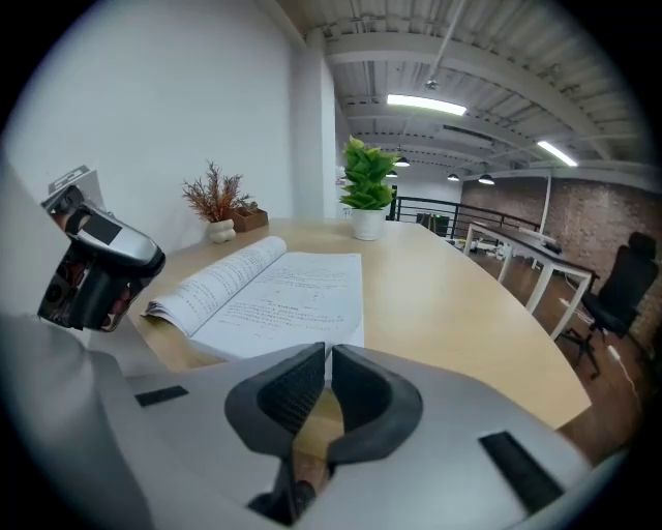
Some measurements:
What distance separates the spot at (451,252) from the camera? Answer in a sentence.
The range from the camera to the spot at (451,252) is 39.0 centimeters.
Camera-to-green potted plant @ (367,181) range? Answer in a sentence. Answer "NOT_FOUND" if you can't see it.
By my estimate, the green potted plant @ (367,181) is 39.5 centimeters from the camera.
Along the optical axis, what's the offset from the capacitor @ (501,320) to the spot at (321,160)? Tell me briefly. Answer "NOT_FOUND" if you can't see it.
NOT_FOUND
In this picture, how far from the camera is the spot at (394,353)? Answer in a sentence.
Looking through the camera, the spot at (394,353) is about 13.5 centimeters away.
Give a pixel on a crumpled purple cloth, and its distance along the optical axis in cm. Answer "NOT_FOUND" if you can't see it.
NOT_FOUND
